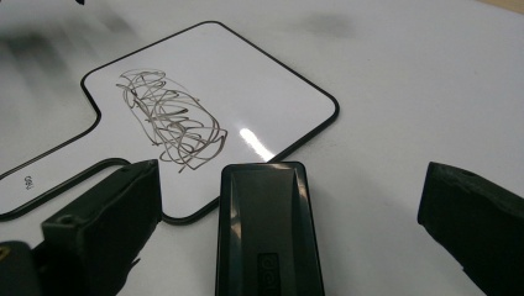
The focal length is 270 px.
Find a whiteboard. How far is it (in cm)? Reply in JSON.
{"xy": [204, 106], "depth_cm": 22.6}
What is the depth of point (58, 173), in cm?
19.4
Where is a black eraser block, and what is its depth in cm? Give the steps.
Pixel: (268, 262)
Edges: (219, 229), (313, 229)
Span in the image = 313 - 219 = 94 px
True span ≈ 4.6 cm
Distance from the camera = focal length * true span / span in the image = 270 * 4.6 / 94 = 13.2 cm
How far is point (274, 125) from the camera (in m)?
0.209
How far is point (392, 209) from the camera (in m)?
0.168
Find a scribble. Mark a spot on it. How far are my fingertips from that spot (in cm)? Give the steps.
Where the fingertips would meet: pixel (282, 163), depth ≈ 11.2 cm
Scribble: pixel (181, 127), depth ≈ 21.4 cm
Forward = object depth - fingertip depth = 21.4 - 11.2 = 10.2 cm
Right of the fingertips ≈ -7.3 cm
Down from the fingertips ≈ -2.3 cm
Straight-line distance = sqrt(forward^2 + right^2 + down^2) = sqrt(10.2^2 + (-7.3)^2 + (-2.3)^2) = 12.8 cm
